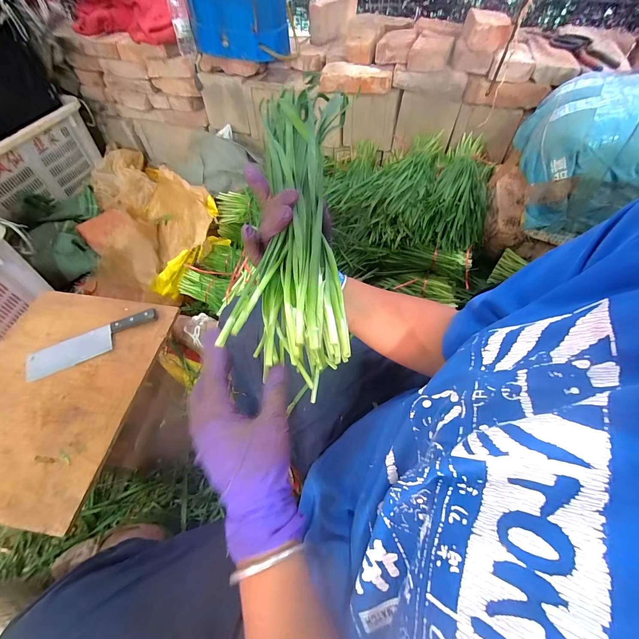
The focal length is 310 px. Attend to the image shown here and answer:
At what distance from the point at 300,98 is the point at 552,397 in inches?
18.10

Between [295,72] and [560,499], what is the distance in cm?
151.3

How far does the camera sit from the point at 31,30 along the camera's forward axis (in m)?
1.197

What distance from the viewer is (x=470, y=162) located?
3.229ft

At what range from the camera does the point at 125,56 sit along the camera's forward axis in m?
1.292

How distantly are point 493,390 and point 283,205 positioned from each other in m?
0.247

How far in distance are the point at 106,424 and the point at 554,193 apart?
3.566 feet

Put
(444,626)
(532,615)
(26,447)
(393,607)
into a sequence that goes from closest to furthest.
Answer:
1. (532,615)
2. (444,626)
3. (393,607)
4. (26,447)

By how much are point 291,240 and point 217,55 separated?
4.416 feet

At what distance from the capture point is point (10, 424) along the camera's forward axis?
1.938ft

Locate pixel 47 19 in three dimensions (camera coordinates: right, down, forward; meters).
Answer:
(-1.087, -1.198, 1.220)

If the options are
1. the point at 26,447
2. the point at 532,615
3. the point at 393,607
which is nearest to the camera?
the point at 532,615

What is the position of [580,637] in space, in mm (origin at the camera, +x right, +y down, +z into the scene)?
(100, 122, 117)

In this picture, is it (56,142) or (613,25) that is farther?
(56,142)

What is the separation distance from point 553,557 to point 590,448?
0.174ft

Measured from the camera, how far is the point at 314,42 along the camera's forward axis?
1.246 m

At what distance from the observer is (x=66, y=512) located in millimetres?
511

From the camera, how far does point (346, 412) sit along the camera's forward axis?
1.333 ft

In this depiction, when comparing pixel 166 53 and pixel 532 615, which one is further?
pixel 166 53

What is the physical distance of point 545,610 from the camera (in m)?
0.127

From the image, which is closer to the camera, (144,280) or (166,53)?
(144,280)

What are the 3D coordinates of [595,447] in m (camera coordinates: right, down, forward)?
(0.134, 0.062, 0.149)

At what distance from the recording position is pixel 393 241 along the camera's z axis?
2.980ft
